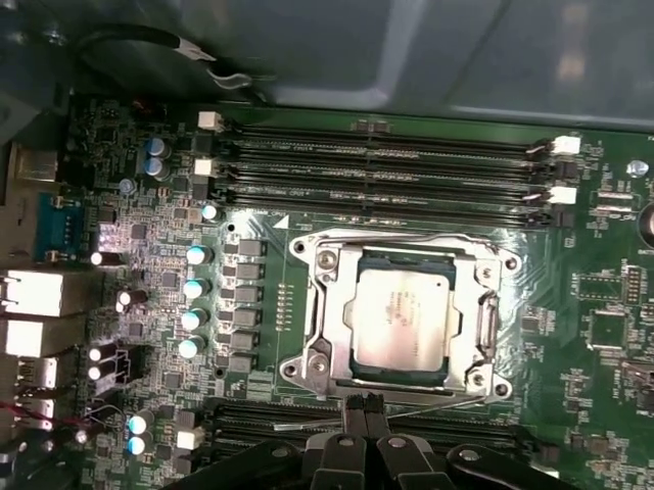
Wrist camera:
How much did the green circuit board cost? Can't tell from the photo
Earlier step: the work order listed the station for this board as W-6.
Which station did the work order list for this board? W-6
What is the depth value of the point at (325, 307) in metres? Leave out the unit. 0.177
Distance of the point at (325, 307) relative to the thin silvery locking lever at (450, 405) in metres? Leave out the unit. 0.070
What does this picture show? A gripper reaches over a green computer motherboard that has a processor in a metal socket frame and long dark memory slots on two sides of it.
From the camera, how far is the spot at (278, 251) in metres? Leave out the unit. 0.183
Tell me the distance from the camera to the thin silvery locking lever at (450, 405). Use metres. Leave out the unit. 0.178
